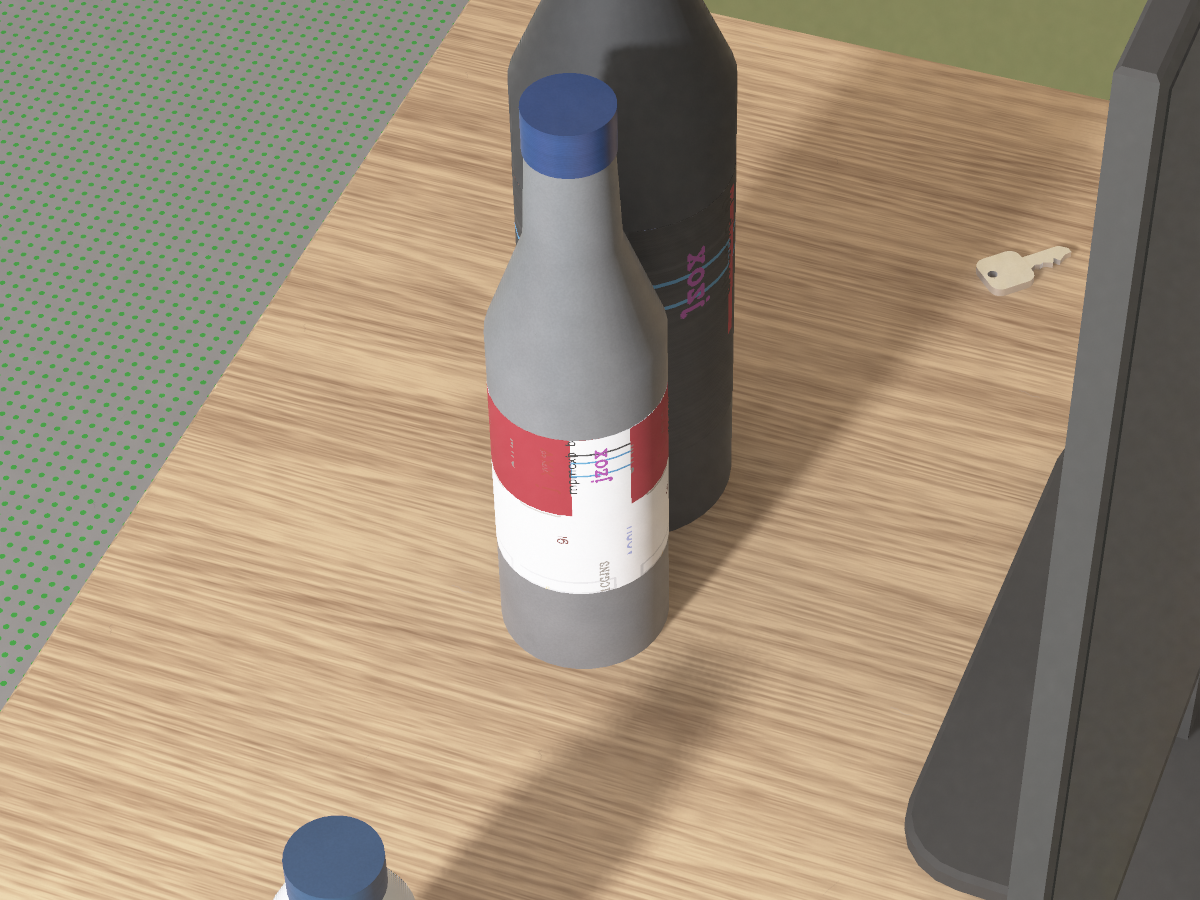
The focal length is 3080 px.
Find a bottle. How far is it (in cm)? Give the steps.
Pixel: (578, 398)
Edges: (486, 371), (667, 370)
Size in the image = √((667 − 486)² + (371 − 370)²) = 181 px
True size ≈ 5.9 cm
Distance from the camera = focal length × true size / size in the image = 3080 × 5.9 / 181 = 100.4 cm
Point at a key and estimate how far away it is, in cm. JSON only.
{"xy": [1016, 269], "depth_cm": 121.5}
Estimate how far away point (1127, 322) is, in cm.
55.2
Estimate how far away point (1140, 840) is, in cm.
101.3
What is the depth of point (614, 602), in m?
1.059
